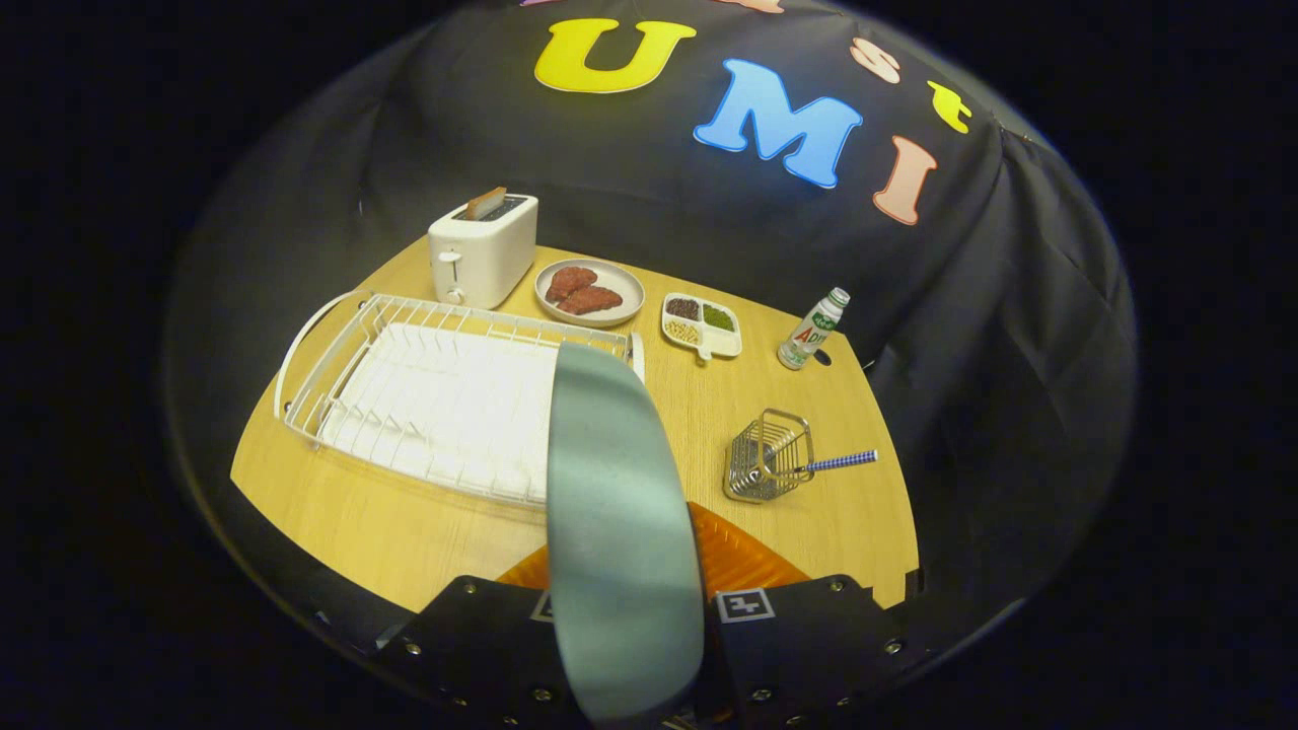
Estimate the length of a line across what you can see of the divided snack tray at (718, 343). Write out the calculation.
Real size ≈ 15.8 cm
Edge pixels: (661, 317), (742, 339)
Apparent size = √((742 − 661)² + (339 − 317)²) = 84 px
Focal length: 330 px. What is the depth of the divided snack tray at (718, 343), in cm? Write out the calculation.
Depth = focal length × real size / apparent size = 330 × 15.8 / 84 = 62.1 cm
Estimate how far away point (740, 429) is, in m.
0.470
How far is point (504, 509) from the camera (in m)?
0.292
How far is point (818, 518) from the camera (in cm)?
38.6
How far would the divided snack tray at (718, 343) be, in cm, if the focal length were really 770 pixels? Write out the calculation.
Depth = focal length × real size / apparent size = 770 × 15.8 / 84 = 144.8 cm
